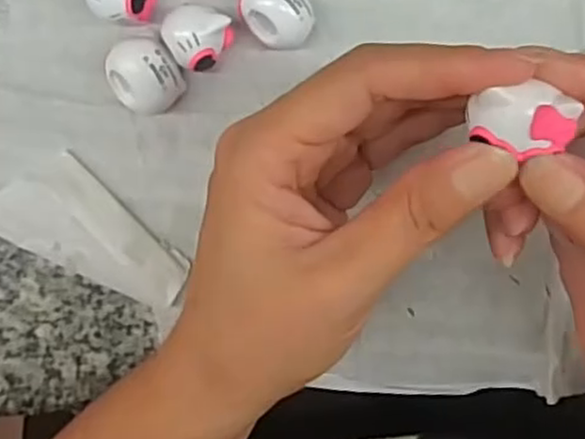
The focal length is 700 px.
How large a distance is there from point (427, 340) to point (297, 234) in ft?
0.357

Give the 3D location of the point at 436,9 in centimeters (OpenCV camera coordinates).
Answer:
(5.3, -7.7, 24.8)

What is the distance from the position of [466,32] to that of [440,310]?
4.09 inches

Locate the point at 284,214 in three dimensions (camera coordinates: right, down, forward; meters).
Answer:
(-0.001, -0.002, 0.175)

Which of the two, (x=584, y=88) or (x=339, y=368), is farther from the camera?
(x=339, y=368)

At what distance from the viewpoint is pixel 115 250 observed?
0.247m

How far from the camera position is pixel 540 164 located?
16.5 cm

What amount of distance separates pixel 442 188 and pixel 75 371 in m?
0.154

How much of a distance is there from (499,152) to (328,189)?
59 mm

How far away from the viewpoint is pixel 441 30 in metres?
0.249

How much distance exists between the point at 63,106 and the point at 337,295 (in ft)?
0.414

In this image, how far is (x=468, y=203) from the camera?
0.166 meters

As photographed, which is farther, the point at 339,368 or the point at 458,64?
the point at 339,368

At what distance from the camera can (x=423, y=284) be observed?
261 mm

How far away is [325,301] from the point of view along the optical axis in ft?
0.570

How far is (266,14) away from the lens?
227 millimetres

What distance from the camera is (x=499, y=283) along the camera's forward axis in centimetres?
26.2

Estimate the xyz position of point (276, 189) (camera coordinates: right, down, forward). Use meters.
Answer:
(-0.003, -0.008, 0.173)

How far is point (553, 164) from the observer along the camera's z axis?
164 mm

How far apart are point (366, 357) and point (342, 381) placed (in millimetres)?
12
